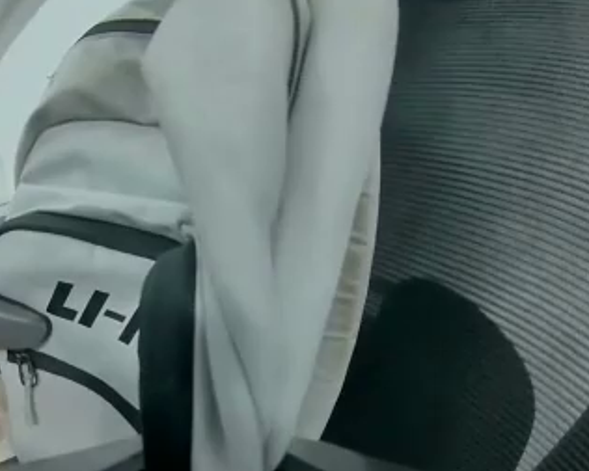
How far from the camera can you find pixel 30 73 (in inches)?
23.39

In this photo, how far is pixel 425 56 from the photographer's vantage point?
0.707 feet

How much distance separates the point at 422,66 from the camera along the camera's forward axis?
0.217 metres

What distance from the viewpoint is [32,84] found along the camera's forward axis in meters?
0.607

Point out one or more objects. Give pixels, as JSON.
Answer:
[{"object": "mesh backrest", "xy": [554, 211]}, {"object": "backpack", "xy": [181, 134]}]

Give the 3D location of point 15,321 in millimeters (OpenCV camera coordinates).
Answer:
(-157, 46, 105)

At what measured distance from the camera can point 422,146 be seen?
8.42 inches

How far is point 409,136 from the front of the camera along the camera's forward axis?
0.220 metres

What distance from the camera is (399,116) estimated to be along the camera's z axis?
0.225 metres

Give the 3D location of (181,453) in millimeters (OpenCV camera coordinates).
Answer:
(-29, 62, 61)

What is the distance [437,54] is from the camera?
0.689ft
